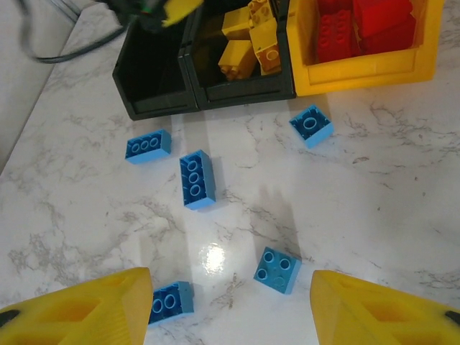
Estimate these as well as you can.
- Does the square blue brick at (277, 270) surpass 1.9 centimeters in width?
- yep
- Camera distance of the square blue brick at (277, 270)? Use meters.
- around 0.250 meters
